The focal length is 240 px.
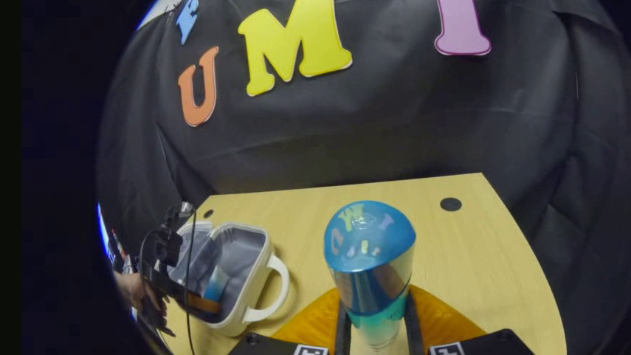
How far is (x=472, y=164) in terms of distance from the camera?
62.0cm

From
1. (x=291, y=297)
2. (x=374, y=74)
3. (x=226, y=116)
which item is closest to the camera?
(x=291, y=297)

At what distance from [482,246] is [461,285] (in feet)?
0.384

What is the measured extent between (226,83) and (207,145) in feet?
0.962

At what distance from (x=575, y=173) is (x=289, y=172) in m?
1.036

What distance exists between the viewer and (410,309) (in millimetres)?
96

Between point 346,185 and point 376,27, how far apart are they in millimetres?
553

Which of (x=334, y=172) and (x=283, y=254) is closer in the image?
(x=283, y=254)

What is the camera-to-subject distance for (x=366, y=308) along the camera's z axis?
8.6 cm

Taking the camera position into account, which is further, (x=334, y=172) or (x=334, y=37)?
(x=334, y=172)

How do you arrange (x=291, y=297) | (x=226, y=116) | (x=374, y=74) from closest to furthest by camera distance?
(x=291, y=297) < (x=374, y=74) < (x=226, y=116)

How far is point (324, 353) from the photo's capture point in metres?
0.066

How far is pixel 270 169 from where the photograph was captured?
85.7 cm

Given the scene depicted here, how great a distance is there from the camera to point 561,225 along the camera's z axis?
0.542m

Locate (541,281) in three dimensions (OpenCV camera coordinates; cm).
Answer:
(38.3, 20.4, 24.3)

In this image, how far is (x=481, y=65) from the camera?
47.5 cm

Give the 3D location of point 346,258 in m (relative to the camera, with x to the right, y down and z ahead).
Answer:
(0.010, 0.031, 0.077)

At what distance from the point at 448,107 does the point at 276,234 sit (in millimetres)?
615

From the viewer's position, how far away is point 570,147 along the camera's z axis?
1.511 feet

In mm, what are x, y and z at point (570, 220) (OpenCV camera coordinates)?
(916, 156, 499)

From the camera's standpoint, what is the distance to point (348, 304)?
3.60 inches

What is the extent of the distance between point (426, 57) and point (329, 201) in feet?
1.769

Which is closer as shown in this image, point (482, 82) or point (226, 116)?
point (482, 82)
